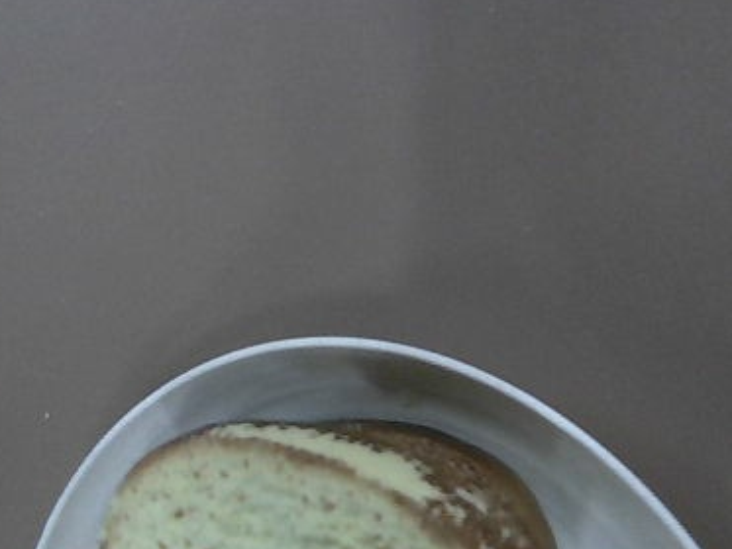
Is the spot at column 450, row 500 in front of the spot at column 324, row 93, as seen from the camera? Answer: Yes
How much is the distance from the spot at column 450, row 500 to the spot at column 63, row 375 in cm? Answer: About 17 centimetres
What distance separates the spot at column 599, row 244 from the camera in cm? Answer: About 20 centimetres
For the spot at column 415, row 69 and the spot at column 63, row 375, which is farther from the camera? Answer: The spot at column 63, row 375
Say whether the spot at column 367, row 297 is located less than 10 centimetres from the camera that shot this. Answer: No
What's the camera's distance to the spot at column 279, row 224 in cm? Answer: About 25 centimetres
